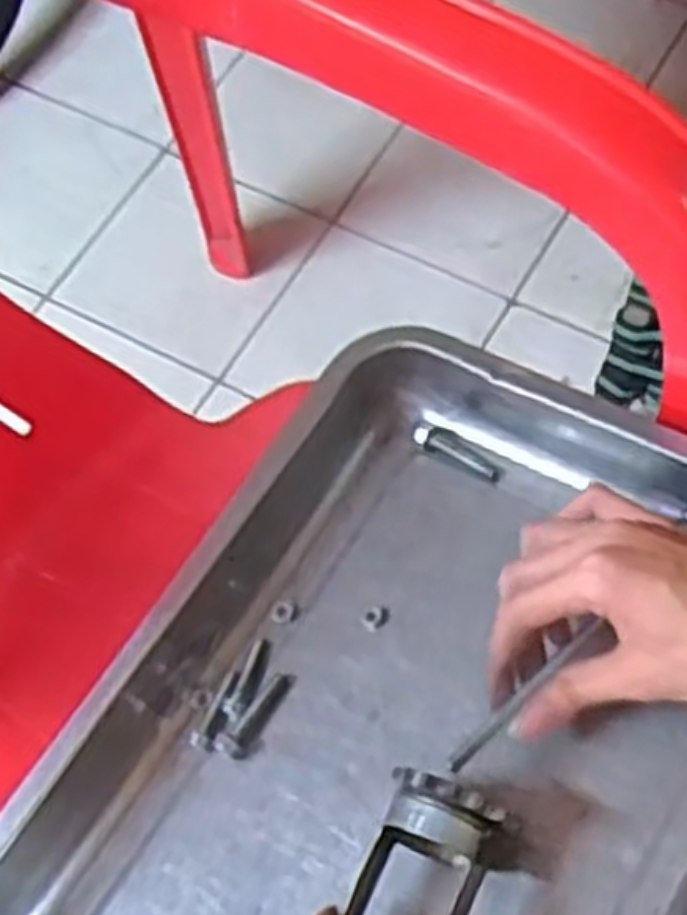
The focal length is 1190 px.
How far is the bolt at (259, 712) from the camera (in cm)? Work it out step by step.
Opposite edges: (287, 674), (226, 755)
True size ≈ 4.8 cm
Size in pixels = √((287 - 226)² + (755 - 674)²) = 101 px
Depth = focal length × true size / size in pixels = 1190 × 4.8 / 101 = 56.6 cm
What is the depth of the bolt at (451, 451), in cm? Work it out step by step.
Opposite edges: (414, 431), (500, 472)
True size ≈ 4.9 cm
Size in pixels = √((500 - 414)² + (472 - 431)²) = 95 px
Depth = focal length × true size / size in pixels = 1190 × 4.9 / 95 = 61.4 cm
